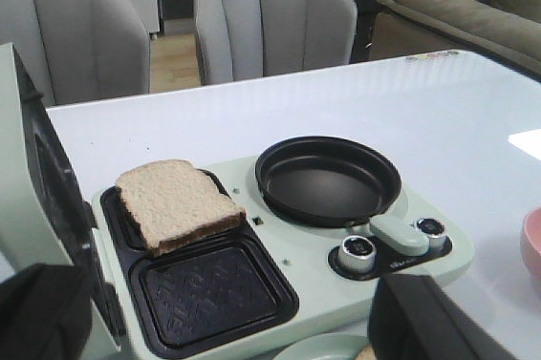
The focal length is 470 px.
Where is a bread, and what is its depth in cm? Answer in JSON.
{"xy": [176, 204], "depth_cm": 48.8}
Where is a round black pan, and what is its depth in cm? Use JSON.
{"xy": [321, 180], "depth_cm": 56.4}
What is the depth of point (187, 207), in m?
0.483
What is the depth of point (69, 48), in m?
1.194
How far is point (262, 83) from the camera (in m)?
0.916
